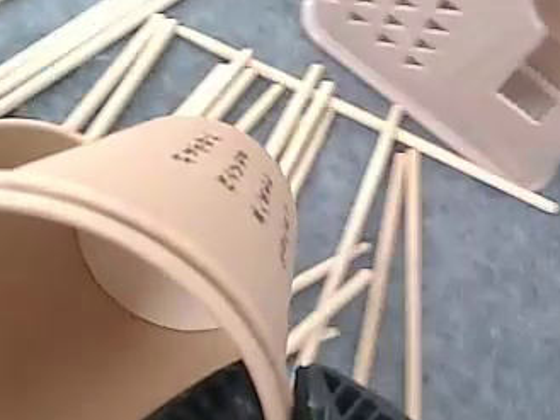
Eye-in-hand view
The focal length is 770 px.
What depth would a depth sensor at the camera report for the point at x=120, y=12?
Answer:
35.8 centimeters
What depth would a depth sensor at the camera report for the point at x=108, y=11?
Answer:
35.9 centimeters
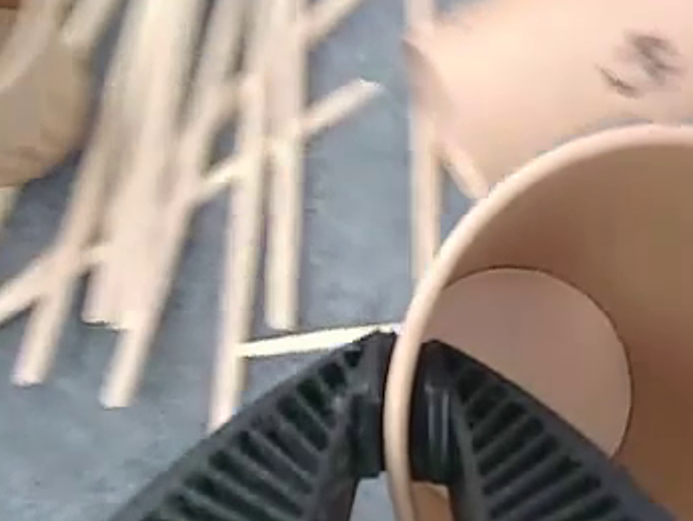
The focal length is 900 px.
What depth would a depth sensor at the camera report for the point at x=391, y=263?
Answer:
28.7 centimeters
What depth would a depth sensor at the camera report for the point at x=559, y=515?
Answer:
9.4 centimeters
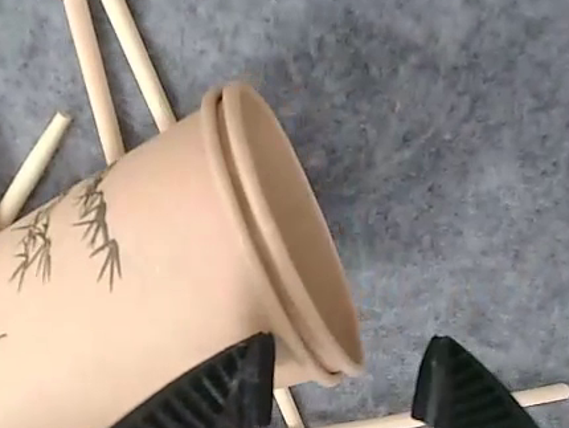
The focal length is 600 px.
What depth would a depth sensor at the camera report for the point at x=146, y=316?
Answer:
13.7 centimeters
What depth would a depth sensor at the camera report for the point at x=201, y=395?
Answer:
10.7 centimeters
